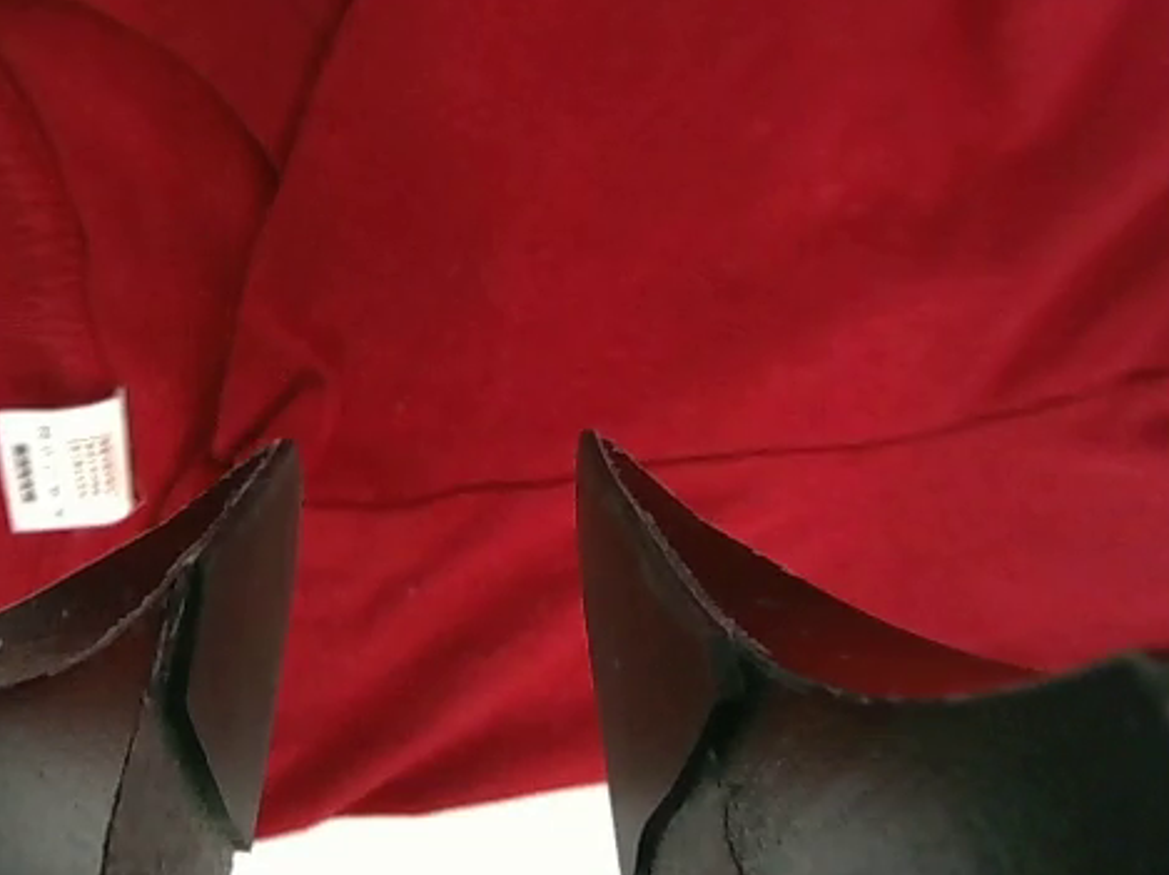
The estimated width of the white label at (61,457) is 2.2cm.
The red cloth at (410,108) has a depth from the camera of 15.5cm.
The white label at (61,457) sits 17.4cm from the camera.
